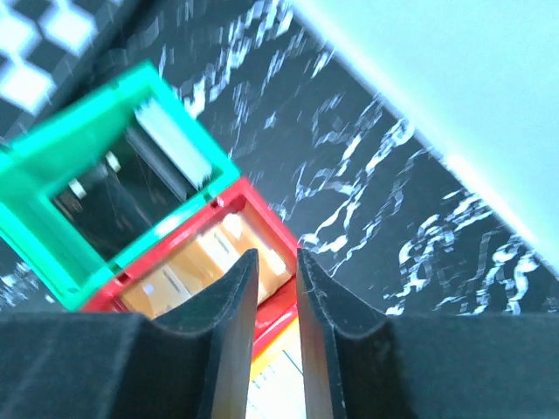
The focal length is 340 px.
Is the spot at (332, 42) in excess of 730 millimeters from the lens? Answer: No
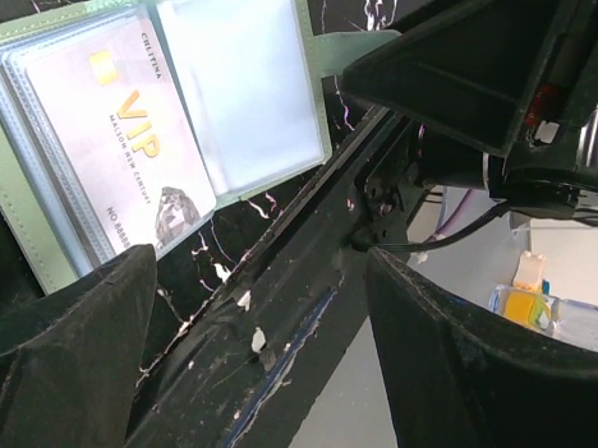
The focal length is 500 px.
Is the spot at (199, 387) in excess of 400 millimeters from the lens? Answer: No
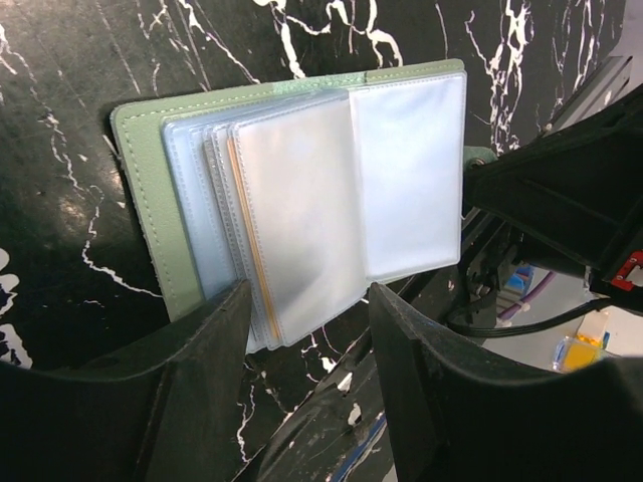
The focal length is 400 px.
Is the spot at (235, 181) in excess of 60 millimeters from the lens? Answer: Yes
